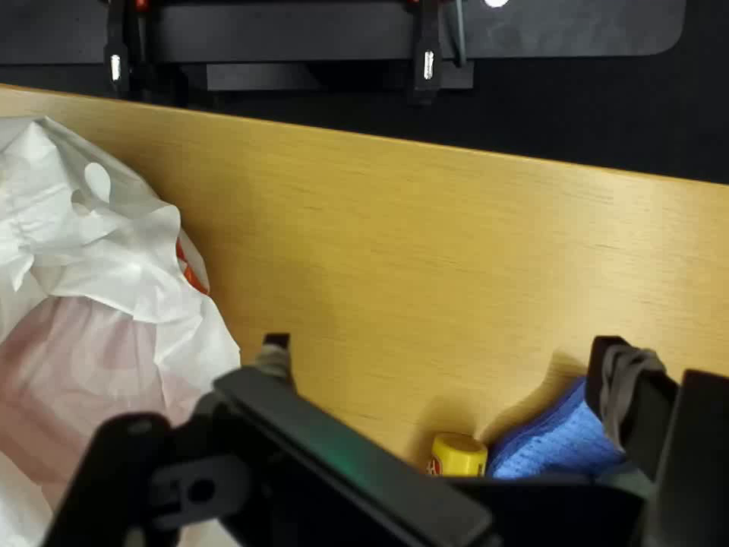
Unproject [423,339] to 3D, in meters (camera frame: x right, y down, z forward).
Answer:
(0.042, 0.048, 0.406)

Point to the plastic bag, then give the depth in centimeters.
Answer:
(99, 335), 40.6 centimeters

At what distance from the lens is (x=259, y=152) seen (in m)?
0.385

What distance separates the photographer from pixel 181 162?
0.387 meters

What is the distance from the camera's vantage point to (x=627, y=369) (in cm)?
14.6

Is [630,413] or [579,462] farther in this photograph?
[579,462]

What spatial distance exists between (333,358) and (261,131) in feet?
0.558

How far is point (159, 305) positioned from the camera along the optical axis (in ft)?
1.196

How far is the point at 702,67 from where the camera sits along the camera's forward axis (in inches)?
43.95

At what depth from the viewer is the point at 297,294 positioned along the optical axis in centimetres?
40.3

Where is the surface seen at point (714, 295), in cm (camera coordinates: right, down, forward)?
(23.4, 1.5, 38.7)

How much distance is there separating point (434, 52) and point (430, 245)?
0.146 m

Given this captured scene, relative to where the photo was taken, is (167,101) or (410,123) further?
(410,123)

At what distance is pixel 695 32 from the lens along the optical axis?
3.626 ft

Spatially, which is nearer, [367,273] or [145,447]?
[145,447]

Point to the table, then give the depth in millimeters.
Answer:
[379, 242], 396 millimeters

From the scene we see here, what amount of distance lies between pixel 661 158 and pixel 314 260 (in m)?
1.010

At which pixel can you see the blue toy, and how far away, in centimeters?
(553, 441), 39.5 centimeters

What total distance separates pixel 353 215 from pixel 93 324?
0.209 m

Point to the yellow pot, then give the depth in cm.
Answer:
[458,457], 38.7 cm

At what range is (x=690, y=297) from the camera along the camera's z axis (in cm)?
38.9
